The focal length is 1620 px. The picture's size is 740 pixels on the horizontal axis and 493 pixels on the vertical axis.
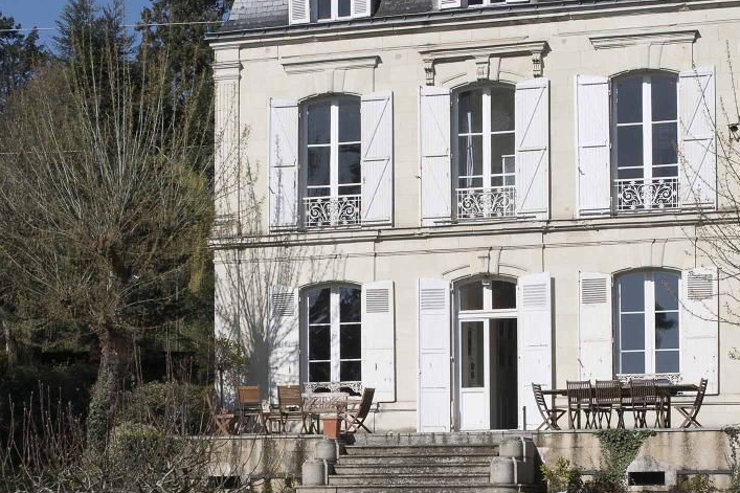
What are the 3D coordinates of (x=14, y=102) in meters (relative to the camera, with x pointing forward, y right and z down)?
(36.20, -8.07, -3.28)

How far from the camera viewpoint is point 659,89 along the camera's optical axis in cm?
2274

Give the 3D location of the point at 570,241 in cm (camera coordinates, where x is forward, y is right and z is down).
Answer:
(2253, 277, -7)

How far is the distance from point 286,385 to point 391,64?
5036 millimetres

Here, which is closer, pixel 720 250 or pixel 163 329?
pixel 720 250

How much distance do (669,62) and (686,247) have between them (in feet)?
8.53

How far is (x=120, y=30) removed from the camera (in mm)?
36026

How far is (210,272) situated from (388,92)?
525 centimetres

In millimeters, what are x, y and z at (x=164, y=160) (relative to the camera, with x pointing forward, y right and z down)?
(25234, -3223, -1350)

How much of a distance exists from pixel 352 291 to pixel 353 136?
7.63 ft

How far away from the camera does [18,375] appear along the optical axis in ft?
87.9

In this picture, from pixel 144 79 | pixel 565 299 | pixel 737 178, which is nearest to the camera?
pixel 737 178

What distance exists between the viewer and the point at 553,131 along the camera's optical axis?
22.9 m

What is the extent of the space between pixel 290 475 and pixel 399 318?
371 centimetres

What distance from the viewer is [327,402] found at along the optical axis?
22.6 m

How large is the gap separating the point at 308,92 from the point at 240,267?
2779mm

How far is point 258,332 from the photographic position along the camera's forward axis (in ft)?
77.5

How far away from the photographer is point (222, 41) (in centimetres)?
2420

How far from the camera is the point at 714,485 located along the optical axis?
1952 centimetres

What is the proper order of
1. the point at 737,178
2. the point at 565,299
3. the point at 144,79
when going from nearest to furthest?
1. the point at 737,178
2. the point at 565,299
3. the point at 144,79

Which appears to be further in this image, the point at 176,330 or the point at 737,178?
the point at 176,330

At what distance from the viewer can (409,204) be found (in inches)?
919
